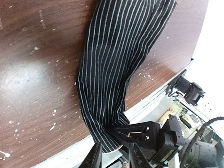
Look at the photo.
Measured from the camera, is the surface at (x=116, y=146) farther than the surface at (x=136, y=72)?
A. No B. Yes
A
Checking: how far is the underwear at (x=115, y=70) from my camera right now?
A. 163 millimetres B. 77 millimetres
A
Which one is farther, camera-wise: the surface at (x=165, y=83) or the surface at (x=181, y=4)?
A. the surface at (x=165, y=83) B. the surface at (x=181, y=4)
A
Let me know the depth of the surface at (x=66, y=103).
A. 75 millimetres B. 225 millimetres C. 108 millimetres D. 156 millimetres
D
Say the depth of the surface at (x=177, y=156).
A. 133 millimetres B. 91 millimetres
A
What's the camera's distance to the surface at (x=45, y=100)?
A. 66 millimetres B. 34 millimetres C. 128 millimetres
C
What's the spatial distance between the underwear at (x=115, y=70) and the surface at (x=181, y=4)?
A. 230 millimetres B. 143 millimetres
A
